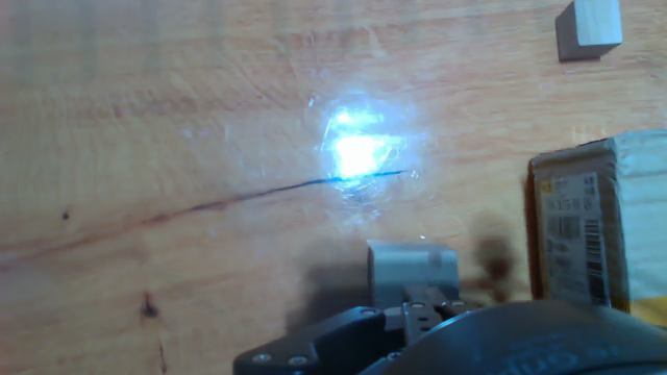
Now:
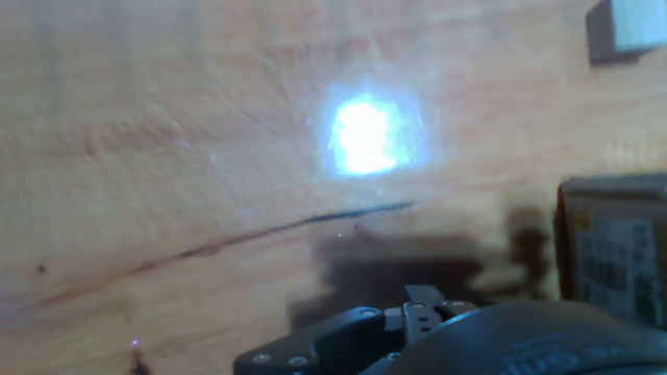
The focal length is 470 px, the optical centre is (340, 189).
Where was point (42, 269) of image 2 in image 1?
[66, 216]
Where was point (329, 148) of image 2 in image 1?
[330, 121]
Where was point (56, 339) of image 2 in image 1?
[73, 281]
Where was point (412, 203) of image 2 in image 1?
[401, 172]
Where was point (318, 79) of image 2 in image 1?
[323, 61]
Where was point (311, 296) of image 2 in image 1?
[307, 249]
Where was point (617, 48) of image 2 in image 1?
[579, 44]
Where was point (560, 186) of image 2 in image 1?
[530, 161]
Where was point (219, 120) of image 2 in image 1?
[234, 92]
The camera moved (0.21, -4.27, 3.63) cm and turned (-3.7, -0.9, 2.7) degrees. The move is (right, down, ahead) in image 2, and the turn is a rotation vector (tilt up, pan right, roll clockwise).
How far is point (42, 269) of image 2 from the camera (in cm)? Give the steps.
Same point in image 1: (66, 216)
Lens distortion: small
With the camera's turn undone = (66, 216) rotated by (3.7, 0.9, -2.7) degrees = (77, 198)
Shift in y = 198 - 269 = -71 px
Pixels from centre = 198 - 189 = 9 px
Depth = (focal length × move down - pixels from centre × move ahead) / shift = (470 × (-4.27) - 9 × 3.63) / (-71) = (-2006.9 - 32.67) / (-71) = -2039.57 / (-71) = 28.7 cm
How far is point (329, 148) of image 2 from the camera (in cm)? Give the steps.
Same point in image 1: (330, 121)
Lens distortion: small
With the camera's turn undone = (330, 121) rotated by (3.7, 0.9, -2.7) degrees = (333, 90)
Shift in y = 90 - 148 = -58 px
Pixels from centre = 90 - 189 = -99 px
Depth = (focal length × move down - pixels from centre × move ahead) / shift = (470 × (-4.27) - (-99) × 3.63) / (-58) = (-2006.9 - (-359.37)) / (-58) = -1647.53 / (-58) = 28.4 cm
